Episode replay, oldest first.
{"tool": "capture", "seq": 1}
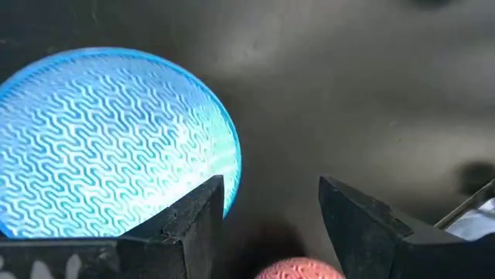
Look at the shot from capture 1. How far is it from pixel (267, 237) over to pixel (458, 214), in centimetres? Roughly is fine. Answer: Around 28 cm.
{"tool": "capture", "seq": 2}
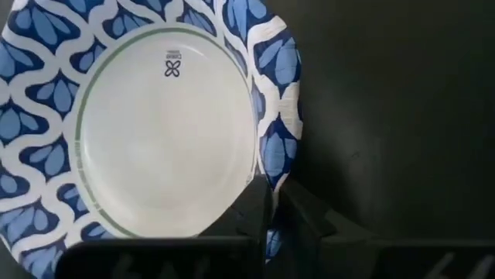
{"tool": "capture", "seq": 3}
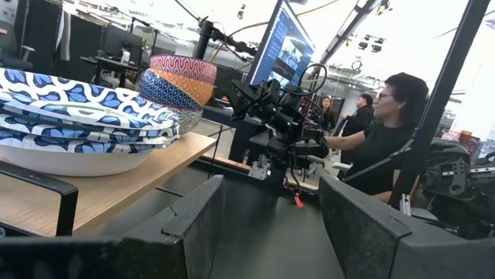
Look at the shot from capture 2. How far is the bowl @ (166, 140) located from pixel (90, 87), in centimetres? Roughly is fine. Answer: Best guess: 6 cm.
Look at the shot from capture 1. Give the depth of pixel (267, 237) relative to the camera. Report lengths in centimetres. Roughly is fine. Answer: I'd say 25 cm.
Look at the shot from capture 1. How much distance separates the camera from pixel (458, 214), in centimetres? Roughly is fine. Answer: Pixel (458, 214) sits about 34 cm away.
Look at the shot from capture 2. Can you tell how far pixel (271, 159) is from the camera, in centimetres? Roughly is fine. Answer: About 10 cm from the camera.
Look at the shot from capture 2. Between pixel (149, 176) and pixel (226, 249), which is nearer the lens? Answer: I'd say pixel (226, 249).
